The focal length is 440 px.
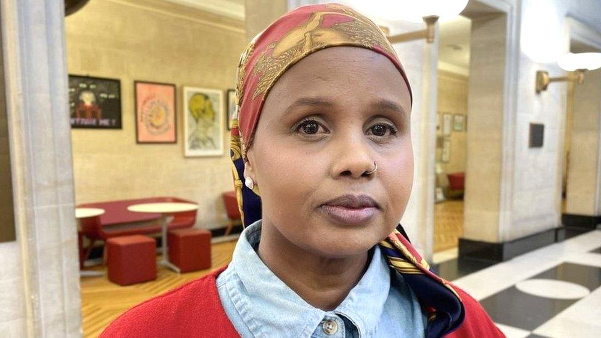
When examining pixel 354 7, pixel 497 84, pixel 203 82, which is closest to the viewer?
pixel 354 7

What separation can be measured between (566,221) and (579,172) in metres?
0.99

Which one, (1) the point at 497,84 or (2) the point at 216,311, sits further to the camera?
(1) the point at 497,84

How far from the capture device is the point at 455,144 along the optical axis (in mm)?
14805

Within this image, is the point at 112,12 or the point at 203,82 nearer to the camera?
the point at 112,12

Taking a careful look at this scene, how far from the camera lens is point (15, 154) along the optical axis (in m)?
2.24

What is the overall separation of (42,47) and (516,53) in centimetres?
539

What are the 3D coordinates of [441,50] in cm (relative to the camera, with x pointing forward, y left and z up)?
(1193, -383, 322)

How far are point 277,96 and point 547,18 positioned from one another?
22.6ft

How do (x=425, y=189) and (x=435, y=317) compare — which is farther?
(x=425, y=189)

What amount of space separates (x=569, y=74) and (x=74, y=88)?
7500 millimetres

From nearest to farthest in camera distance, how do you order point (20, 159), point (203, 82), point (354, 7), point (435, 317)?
point (435, 317), point (20, 159), point (354, 7), point (203, 82)

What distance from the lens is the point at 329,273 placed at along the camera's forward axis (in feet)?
2.53

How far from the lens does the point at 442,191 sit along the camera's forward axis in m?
13.7

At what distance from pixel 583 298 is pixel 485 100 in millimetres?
2606

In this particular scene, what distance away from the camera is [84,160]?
20.9ft

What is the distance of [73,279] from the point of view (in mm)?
2480

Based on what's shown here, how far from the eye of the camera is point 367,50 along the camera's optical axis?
0.71 m

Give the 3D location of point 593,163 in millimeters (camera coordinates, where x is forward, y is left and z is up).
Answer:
(8438, -5636, 107)

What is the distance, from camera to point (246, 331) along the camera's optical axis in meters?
0.74

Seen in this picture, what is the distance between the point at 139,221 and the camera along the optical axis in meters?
6.64

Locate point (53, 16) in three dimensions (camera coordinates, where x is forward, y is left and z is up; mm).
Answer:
(2295, 1294, 800)

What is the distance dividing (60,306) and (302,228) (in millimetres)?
2329
